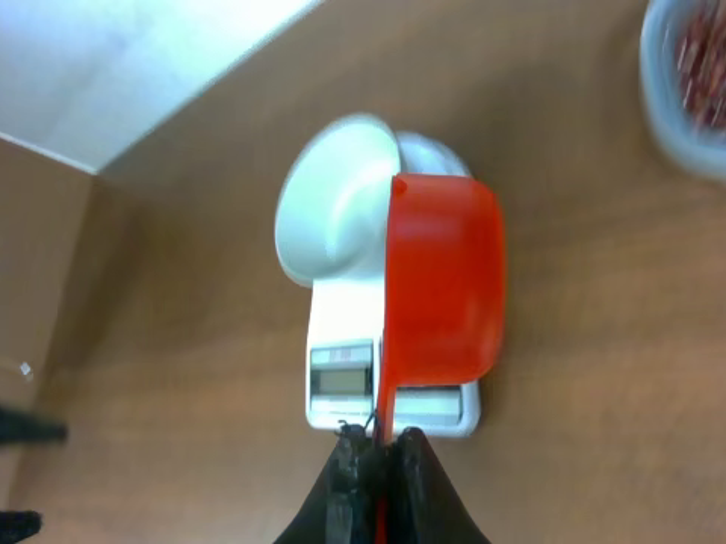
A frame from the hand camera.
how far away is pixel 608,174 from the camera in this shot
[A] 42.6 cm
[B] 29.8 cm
[B] 29.8 cm
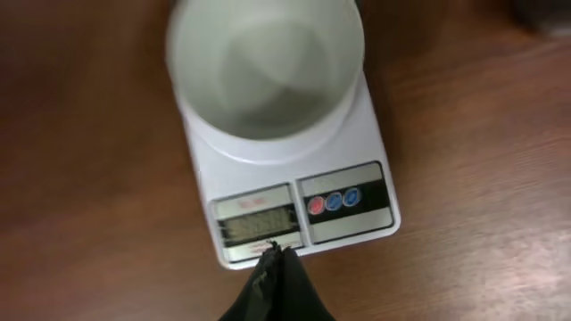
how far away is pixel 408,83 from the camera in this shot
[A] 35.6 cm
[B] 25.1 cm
[B] 25.1 cm
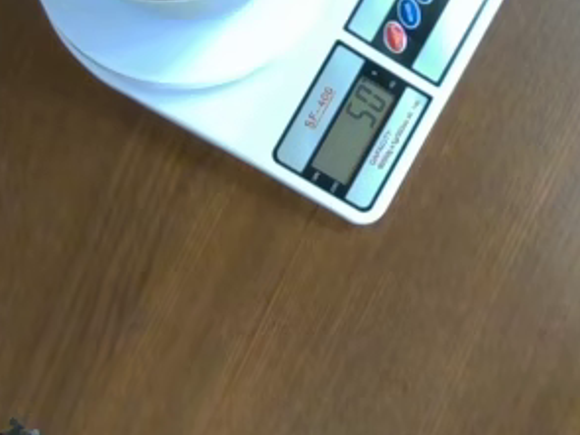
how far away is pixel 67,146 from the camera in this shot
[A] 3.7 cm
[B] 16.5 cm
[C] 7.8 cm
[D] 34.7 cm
[D] 34.7 cm
